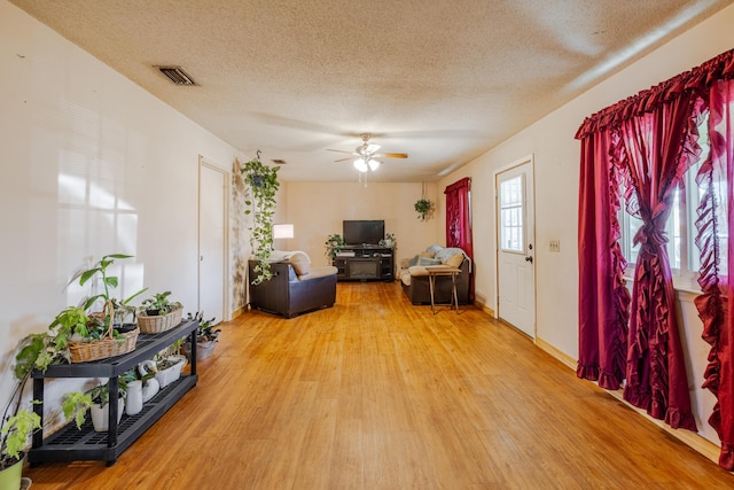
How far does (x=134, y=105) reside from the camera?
253cm

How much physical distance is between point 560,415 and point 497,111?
262 cm

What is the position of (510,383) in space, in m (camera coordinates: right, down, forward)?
(1.13, 1.09, 2.49)

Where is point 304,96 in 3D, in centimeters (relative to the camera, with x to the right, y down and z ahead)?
(-54, -127, 273)

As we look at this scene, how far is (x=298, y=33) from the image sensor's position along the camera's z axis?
1.88 m

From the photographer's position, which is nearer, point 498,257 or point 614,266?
point 614,266

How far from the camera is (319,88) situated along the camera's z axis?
102 inches

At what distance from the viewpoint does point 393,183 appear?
7684mm

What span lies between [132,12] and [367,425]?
2.68 metres

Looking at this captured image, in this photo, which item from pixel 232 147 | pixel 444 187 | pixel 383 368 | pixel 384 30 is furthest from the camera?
pixel 444 187

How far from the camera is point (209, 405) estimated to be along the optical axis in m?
2.20

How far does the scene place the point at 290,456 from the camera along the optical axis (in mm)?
1696

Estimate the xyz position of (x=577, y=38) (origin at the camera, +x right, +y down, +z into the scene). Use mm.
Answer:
(1274, -1250, 1924)

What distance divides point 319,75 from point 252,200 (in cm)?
306

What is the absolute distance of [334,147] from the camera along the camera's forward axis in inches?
171

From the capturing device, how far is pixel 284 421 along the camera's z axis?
6.57 feet

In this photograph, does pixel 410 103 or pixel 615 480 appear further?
pixel 410 103

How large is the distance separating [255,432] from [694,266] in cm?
274

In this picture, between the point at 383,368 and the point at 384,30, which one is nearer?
the point at 384,30

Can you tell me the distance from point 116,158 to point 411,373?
9.29ft

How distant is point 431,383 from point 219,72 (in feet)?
9.33

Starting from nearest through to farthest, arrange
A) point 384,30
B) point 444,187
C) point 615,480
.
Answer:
point 615,480
point 384,30
point 444,187

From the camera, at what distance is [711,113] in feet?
5.22
